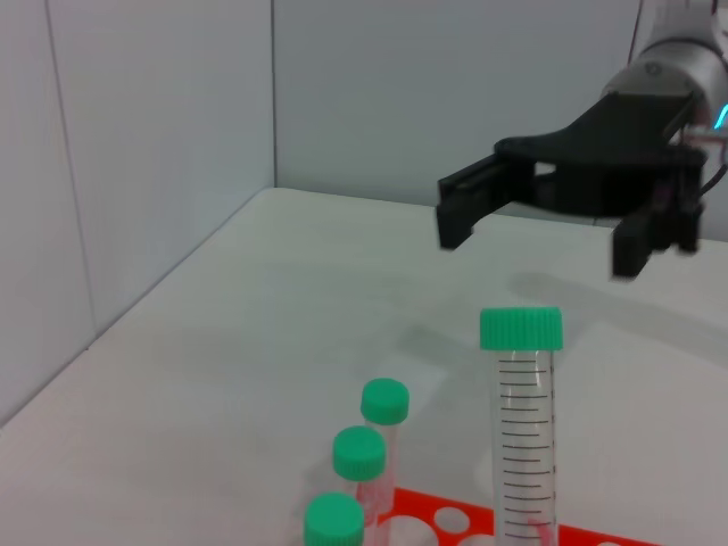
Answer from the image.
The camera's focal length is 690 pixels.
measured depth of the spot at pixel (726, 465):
443 millimetres.
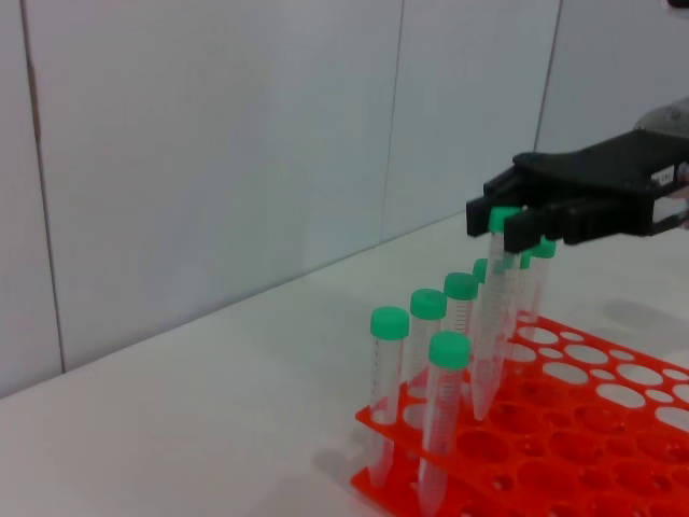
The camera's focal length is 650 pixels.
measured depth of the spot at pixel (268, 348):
538 millimetres.
